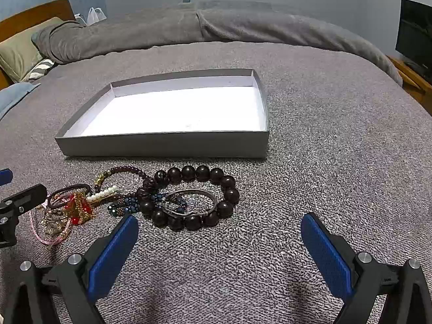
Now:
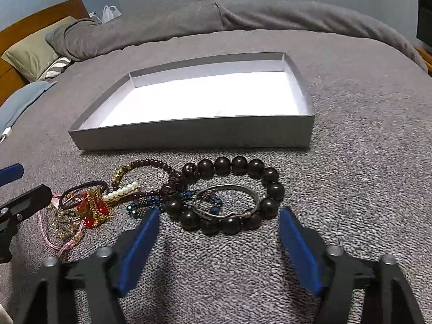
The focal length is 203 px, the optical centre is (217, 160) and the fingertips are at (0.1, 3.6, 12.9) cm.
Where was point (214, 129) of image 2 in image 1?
[183, 142]
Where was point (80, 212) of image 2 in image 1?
[67, 211]
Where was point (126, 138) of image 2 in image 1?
[106, 146]
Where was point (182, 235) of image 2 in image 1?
[153, 230]
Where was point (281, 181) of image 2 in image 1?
[237, 187]
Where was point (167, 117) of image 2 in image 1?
[143, 130]
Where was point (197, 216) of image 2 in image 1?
[165, 215]
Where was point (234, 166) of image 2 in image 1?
[198, 173]
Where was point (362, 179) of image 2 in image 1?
[311, 186]
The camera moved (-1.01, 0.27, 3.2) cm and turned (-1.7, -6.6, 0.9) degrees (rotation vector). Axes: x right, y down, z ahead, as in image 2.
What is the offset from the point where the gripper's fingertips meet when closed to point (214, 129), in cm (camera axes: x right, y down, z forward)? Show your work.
In image 1: (183, 142)
Lens distortion: small
With the camera's turn undone = (183, 142) rotated by (1.7, 6.6, -0.9) degrees = (206, 137)
Shift in x = 206 - 214 = -8 px, too small to triangulate
Depth ≈ 18.0 cm
Right of the camera = (x - centre x) × depth / focal length = (214 - 217) × 18.0 / 203 = -0.3 cm
Down from the camera = (y - centre y) × depth / focal length = (129 - 160) × 18.0 / 203 = -2.7 cm
From the fingertips = (right, down, depth) - fingertips = (-0.3, -2.7, 18.0) - (0.1, 3.6, 12.9) = (-0.4, -6.3, 5.1) cm
If I closed now, would that point be between the fingertips? no
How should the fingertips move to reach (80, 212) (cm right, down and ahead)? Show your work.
In image 1: (67, 211)
Lens distortion: too large to triangulate
Depth ≈ 14.7 cm
Right of the camera ≈ -12.3 cm
Down from the camera ≈ 4.7 cm
From the fingertips = (right, down, depth) - fingertips = (-12.3, 4.7, 14.7) - (0.1, 3.6, 12.9) = (-12.4, 1.1, 1.8) cm
If I closed now, would that point be between the fingertips? no
